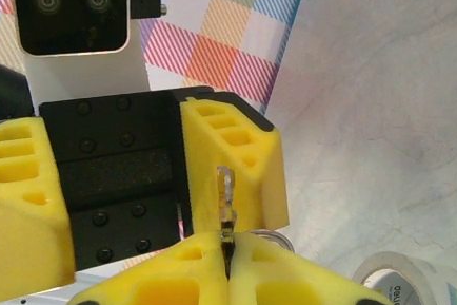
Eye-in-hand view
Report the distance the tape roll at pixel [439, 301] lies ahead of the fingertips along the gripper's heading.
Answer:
Approx. 115 millimeters.
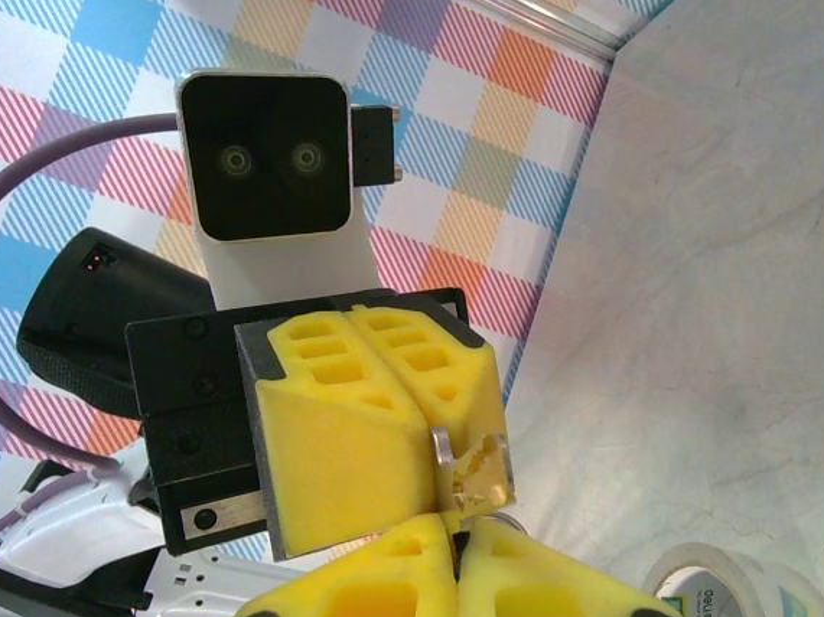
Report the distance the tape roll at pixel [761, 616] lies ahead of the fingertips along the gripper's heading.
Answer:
Approx. 112 millimeters.
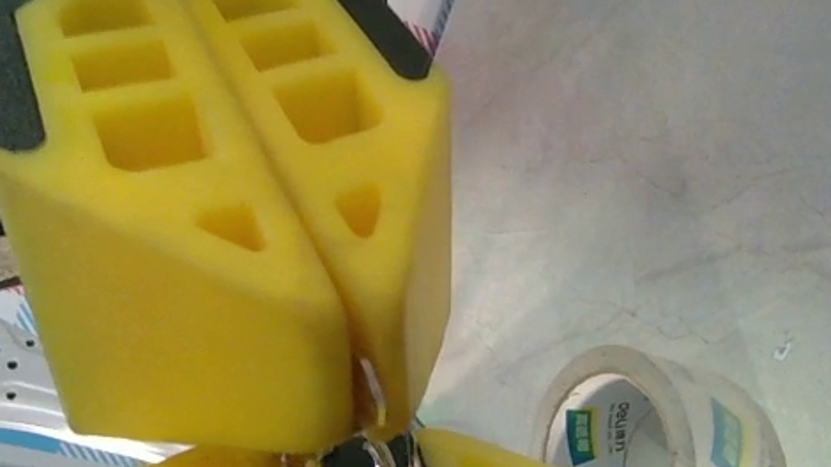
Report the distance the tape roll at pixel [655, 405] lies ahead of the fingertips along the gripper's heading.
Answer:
Approx. 146 millimeters.
